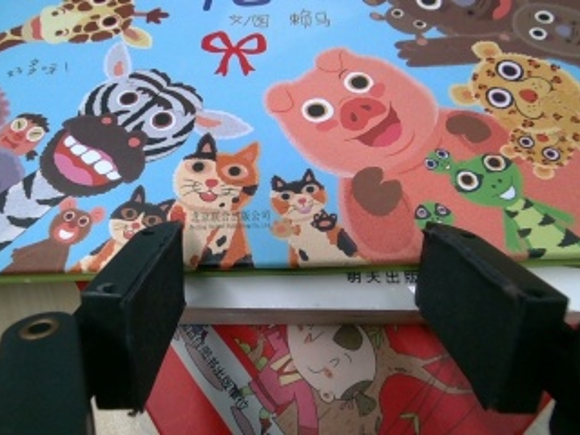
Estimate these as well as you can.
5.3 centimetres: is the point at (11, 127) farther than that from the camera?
Yes.
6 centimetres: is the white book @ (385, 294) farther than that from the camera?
Yes.
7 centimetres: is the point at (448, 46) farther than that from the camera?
Yes.
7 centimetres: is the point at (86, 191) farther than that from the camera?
Yes.
